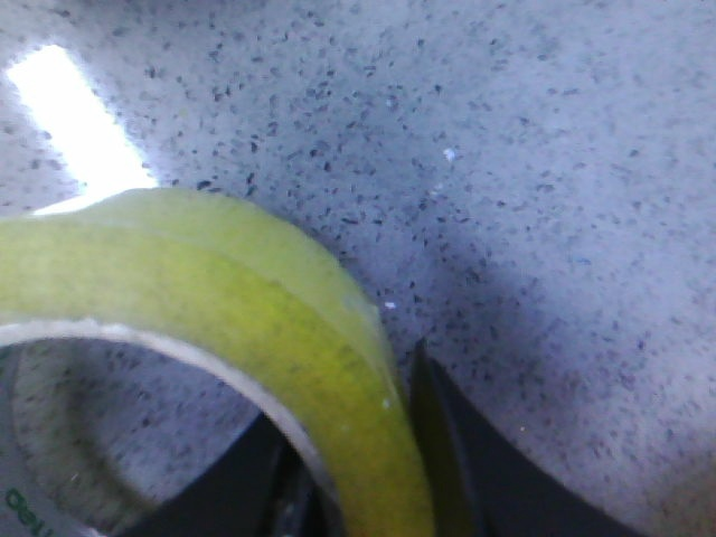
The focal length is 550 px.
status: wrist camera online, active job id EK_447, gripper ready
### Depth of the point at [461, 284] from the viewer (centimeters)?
16.9 cm

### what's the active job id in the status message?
the active job id is EK_447.

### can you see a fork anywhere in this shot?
no, there's no fork

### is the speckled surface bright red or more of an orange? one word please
grey

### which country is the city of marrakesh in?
morocco

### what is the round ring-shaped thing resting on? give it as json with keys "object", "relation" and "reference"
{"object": "yellow-green roll", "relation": "on", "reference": "speckled countertop"}

